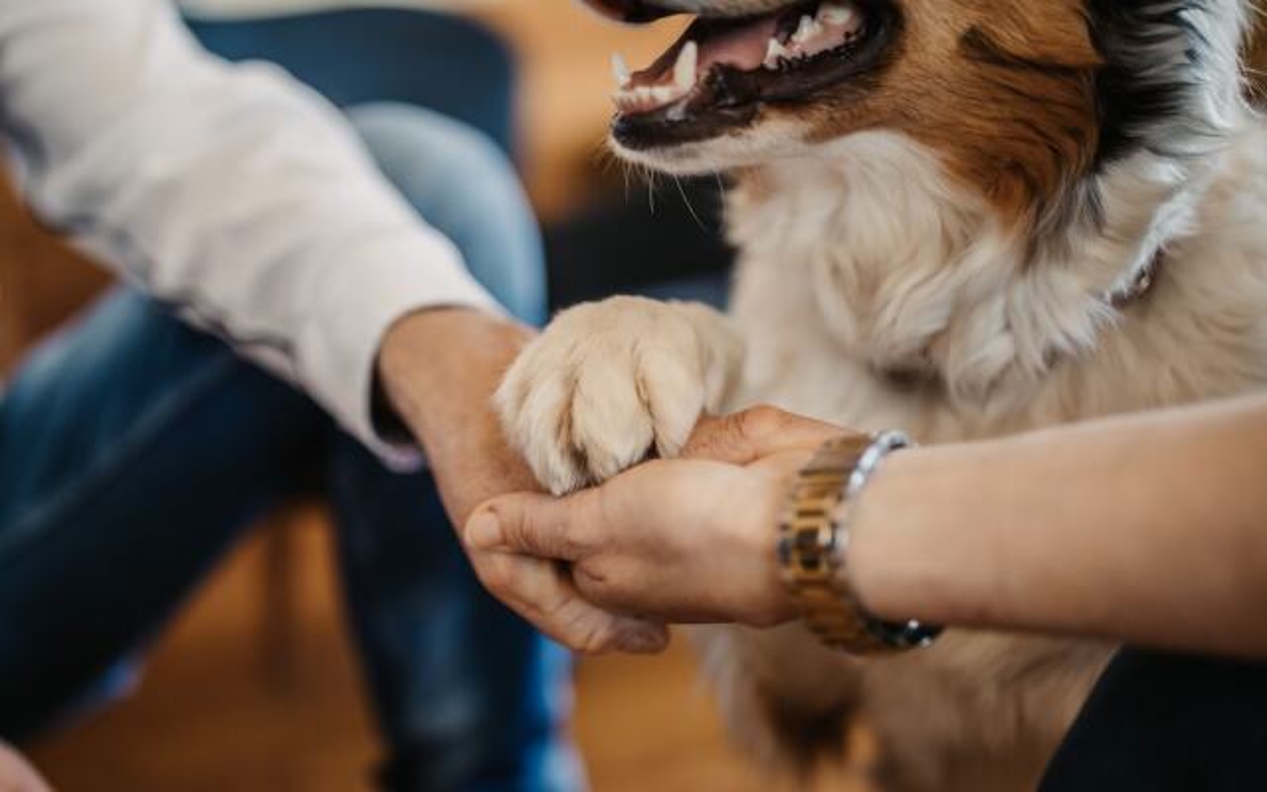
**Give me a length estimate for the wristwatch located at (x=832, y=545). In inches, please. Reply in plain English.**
The length of the wristwatch located at (x=832, y=545) is about 2.6 in.

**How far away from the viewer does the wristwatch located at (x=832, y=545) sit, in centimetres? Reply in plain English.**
Measured from the camera, the wristwatch located at (x=832, y=545) is 66.3 cm away.

